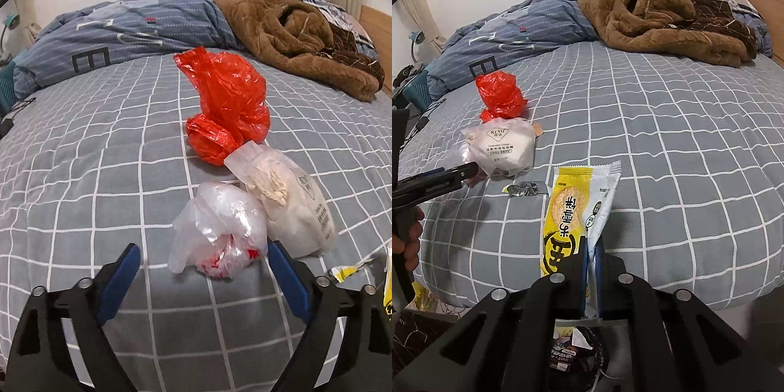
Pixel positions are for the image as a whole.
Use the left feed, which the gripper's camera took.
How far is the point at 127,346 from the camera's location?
97 mm

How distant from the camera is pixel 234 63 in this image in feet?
0.424

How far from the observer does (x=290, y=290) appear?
73 millimetres

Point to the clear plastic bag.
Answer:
(220, 235)

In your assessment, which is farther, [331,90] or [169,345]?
[331,90]

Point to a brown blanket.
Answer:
(305,39)

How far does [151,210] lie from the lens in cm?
16.6

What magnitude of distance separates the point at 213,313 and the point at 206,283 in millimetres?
24

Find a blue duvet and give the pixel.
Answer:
[121, 36]

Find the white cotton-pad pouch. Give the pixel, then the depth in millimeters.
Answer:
(299, 205), 104 millimeters

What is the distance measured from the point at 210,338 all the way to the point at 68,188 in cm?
20.6

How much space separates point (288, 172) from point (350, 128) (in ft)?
0.928

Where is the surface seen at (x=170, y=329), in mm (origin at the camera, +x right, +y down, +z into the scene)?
(-19, 95, 107)

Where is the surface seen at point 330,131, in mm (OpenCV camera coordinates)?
(216, -106, 229)

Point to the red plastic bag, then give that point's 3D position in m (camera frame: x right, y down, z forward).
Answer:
(226, 102), at (0.026, -0.079, 0.143)

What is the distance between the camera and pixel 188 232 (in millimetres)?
106

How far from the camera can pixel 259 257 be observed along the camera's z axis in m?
0.108

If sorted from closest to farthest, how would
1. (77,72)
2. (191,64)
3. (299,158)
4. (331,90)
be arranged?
(191,64), (299,158), (331,90), (77,72)

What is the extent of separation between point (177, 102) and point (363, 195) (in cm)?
30.5

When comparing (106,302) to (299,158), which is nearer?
(106,302)

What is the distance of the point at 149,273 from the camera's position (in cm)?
13.5

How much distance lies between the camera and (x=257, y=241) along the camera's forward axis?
0.334ft

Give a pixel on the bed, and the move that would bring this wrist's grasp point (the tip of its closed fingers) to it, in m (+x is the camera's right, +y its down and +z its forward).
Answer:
(91, 169), offset (-0.129, -0.068, 0.063)
